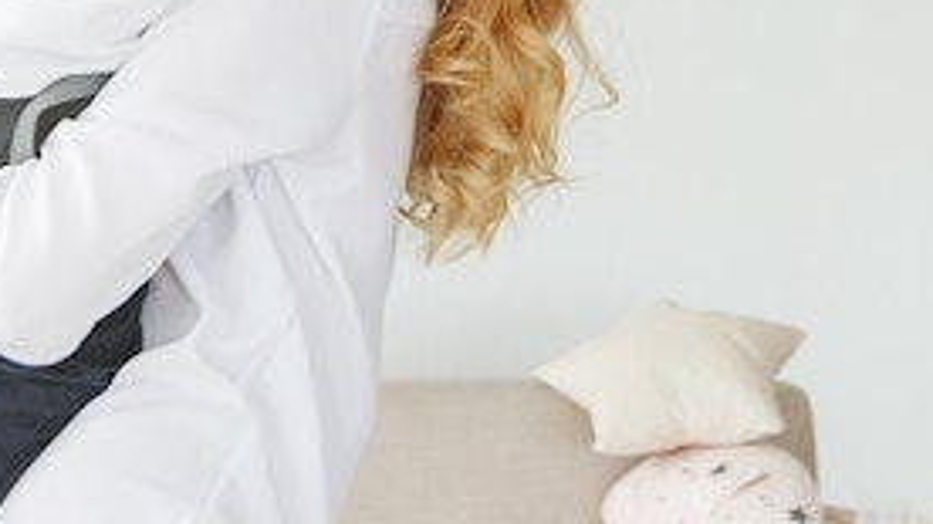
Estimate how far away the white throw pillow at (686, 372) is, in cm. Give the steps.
Opposite edges: (538, 374), (804, 338)
Real size ≈ 32.7 cm
Size in pixels = √((804 − 538)² + (374 − 338)²) = 268 px
Focal length ≈ 2550 px
Distance from the camera = focal length × real size / size in pixels = 2550 × 32.7 / 268 = 311.1 cm
